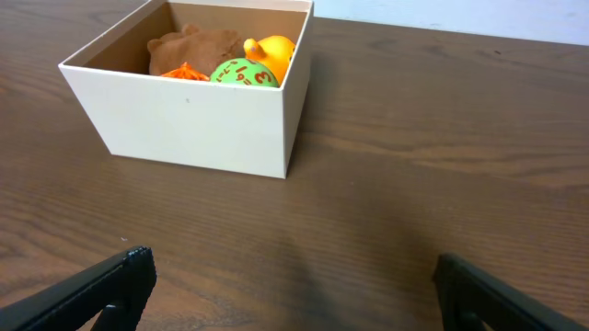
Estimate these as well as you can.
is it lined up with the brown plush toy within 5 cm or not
no

